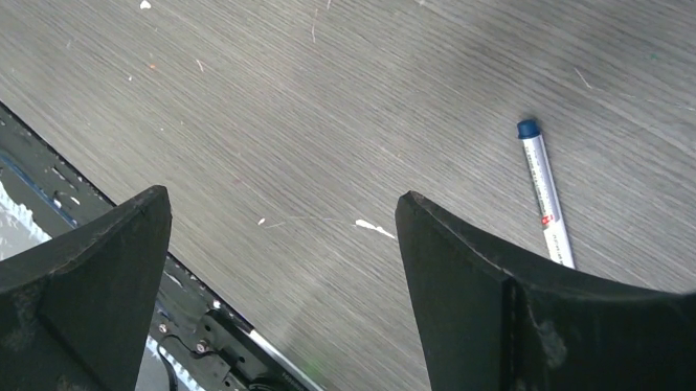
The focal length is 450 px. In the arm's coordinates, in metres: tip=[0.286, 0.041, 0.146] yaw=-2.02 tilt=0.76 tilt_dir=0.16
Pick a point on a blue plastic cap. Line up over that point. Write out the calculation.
Blue plastic cap: at (530, 130)
Spot straight below the gripper: (397, 119)
Gap right in the image ≈ 0.071 m
Gap up in the image ≈ 0.004 m
Image right, in the arm's axes = (cos(yaw), sin(yaw)) = (cos(-2.02), sin(-2.02)) = (-0.434, -0.901)
Image up, in the arm's axes = (-sin(yaw), cos(yaw)) = (0.901, -0.434)
Move = gap right × image right + gap up × image up = 0.071 × (-0.434, -0.901) + 0.004 × (0.901, -0.434) = (-0.027, -0.066) m
Target = tip + move = (0.286, 0.041) + (-0.027, -0.066) = (0.259, -0.025) m
Length of the move = √((-0.027)² + (-0.066)²) = 0.071 m
Lined up already (within 0.02 m)? 0.071 ≥ 0.02, so no
